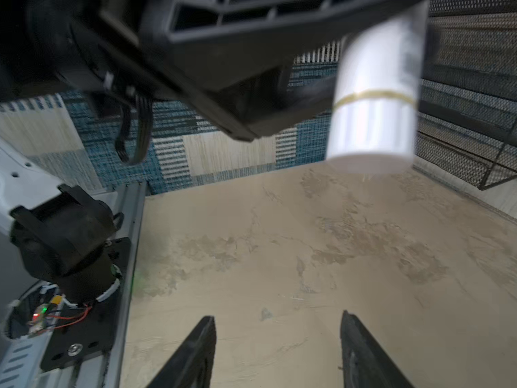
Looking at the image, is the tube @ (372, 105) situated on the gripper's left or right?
Right
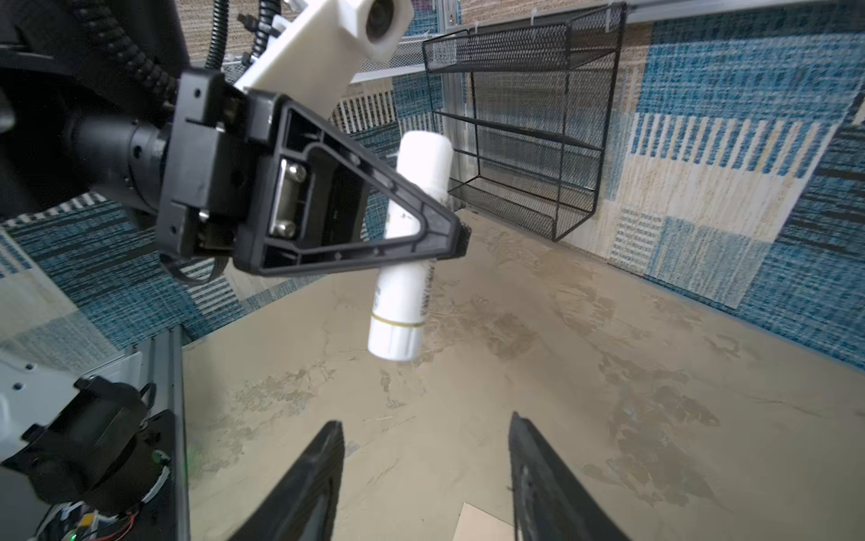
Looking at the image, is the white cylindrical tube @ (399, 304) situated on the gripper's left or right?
Left
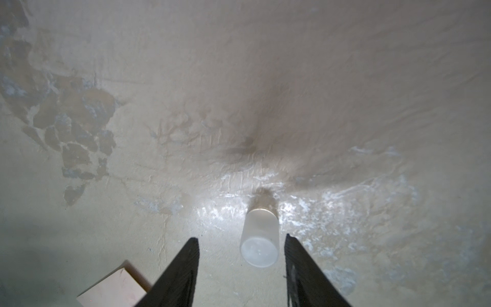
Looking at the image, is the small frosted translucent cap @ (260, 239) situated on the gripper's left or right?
Right
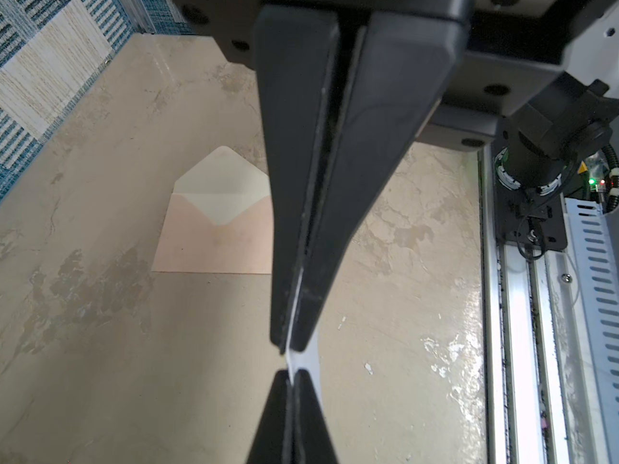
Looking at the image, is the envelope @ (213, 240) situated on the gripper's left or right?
Left
